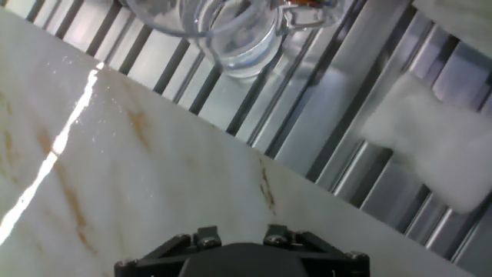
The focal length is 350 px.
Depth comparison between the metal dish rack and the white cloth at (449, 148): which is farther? The more distant is the metal dish rack.
